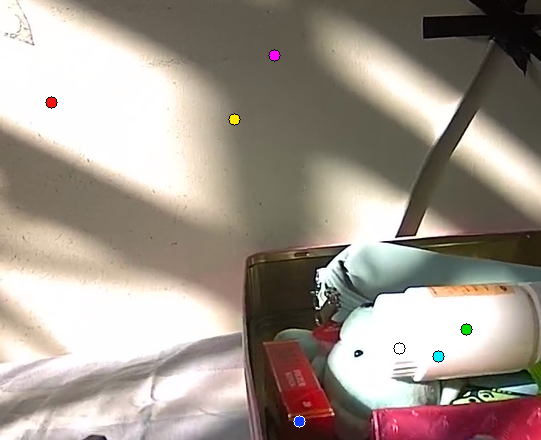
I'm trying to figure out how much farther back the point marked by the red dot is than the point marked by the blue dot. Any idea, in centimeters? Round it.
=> The gap is 16cm.
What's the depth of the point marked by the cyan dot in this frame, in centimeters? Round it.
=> Maybe 29cm.
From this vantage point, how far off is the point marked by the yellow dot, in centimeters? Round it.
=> The depth is 46cm.
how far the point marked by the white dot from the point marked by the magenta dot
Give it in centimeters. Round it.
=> Straight line: 26cm.
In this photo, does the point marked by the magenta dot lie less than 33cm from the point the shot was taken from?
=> no
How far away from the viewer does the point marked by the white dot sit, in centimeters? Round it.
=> The point marked by the white dot sits about 30cm away.
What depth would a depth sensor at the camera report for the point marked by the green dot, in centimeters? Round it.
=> 29cm.
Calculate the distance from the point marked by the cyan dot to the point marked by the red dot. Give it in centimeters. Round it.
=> Best guess: 34cm.
